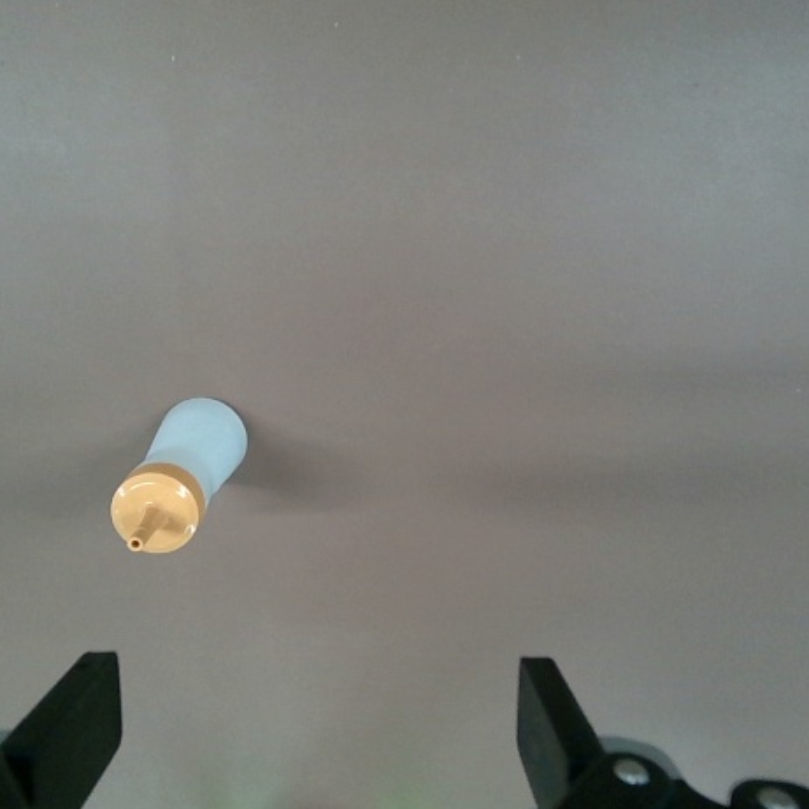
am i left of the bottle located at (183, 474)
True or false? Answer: false
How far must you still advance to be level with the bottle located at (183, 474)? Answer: 25.5 cm ahead.
